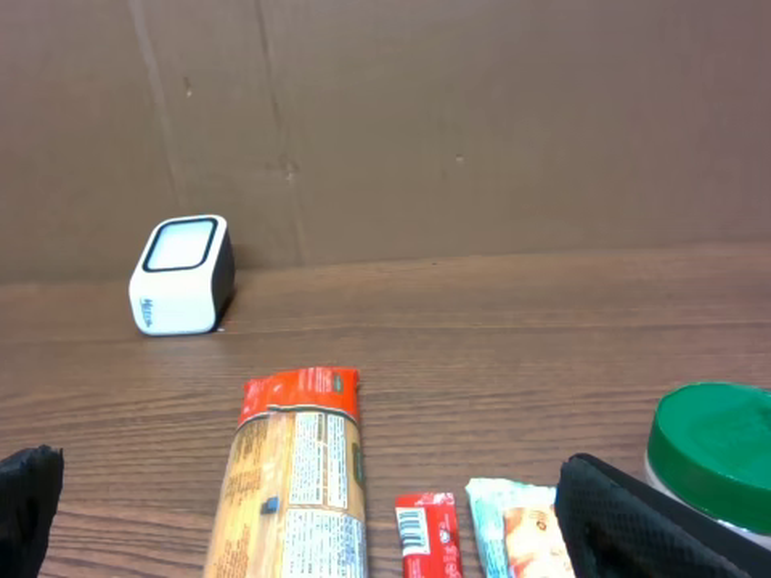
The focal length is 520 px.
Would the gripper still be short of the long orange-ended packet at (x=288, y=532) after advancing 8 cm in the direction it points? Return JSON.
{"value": true}
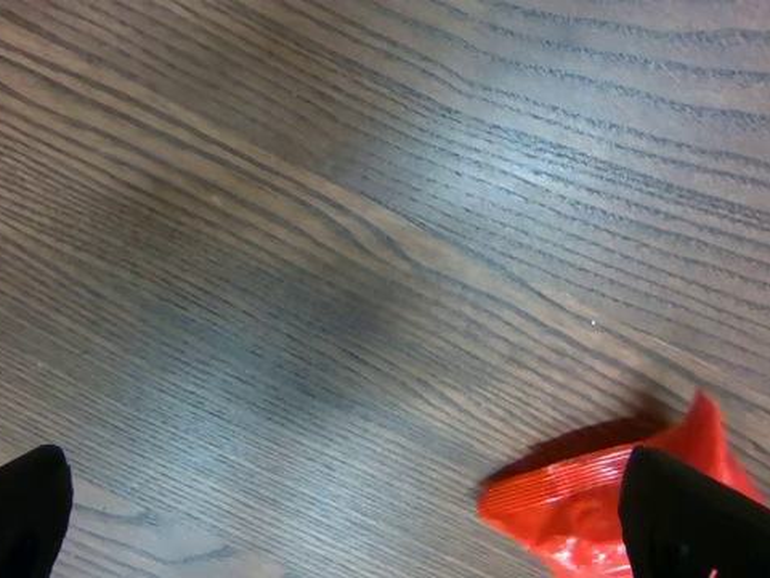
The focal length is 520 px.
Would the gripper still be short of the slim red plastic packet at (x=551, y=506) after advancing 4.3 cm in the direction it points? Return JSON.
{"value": true}
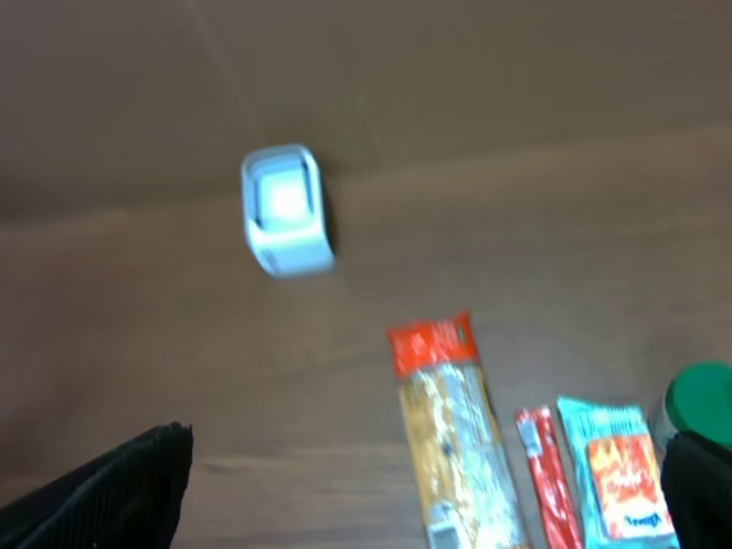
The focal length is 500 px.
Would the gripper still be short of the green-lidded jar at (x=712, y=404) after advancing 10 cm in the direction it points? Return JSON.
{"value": true}
